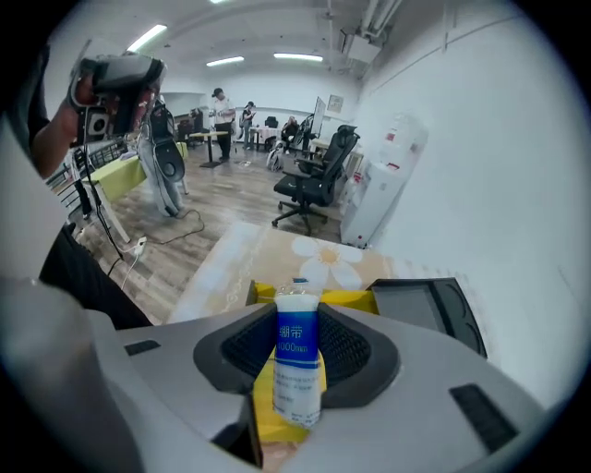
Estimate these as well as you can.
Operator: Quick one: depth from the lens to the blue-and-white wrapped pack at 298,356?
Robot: Approximately 0.086 m.
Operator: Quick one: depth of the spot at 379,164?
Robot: Approximately 1.028 m.
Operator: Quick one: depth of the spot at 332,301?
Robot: Approximately 0.221 m.
